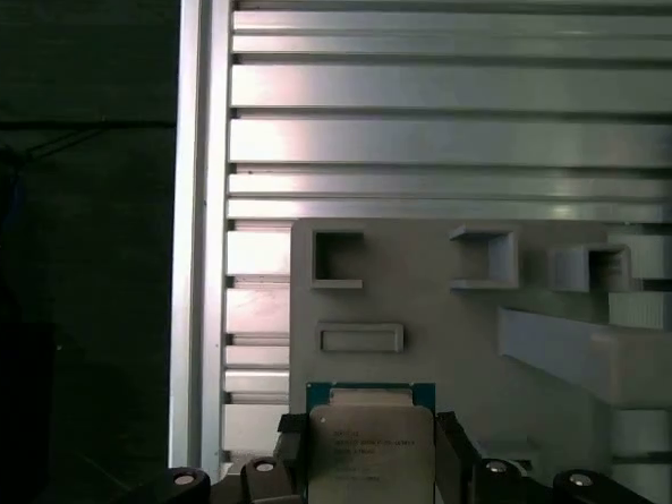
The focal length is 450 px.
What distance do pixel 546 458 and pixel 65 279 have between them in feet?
3.99

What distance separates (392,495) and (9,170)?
1.26 meters

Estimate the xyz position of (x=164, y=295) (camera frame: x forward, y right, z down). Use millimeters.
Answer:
(1164, -440, 111)

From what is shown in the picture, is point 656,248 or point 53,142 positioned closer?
point 656,248

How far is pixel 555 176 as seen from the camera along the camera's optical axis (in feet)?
1.04

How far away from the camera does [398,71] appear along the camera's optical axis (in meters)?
0.32

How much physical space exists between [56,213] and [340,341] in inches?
45.87

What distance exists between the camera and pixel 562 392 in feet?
0.98

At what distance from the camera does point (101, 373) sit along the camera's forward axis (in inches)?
45.23

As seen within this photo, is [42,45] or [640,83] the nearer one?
[640,83]

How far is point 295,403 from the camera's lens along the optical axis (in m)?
0.30

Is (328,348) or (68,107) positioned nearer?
(328,348)

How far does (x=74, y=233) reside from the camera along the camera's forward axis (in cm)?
117.7

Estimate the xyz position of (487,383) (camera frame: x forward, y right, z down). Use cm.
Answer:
(30.0, 10.3, 8.9)

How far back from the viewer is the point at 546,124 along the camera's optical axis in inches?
12.48

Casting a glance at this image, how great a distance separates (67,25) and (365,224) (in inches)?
51.69

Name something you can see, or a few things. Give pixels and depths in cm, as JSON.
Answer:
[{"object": "cpu", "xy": [368, 449], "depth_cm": 15.0}, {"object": "grey holder block", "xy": [459, 351], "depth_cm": 30.2}]

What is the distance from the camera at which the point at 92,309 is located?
1162 millimetres
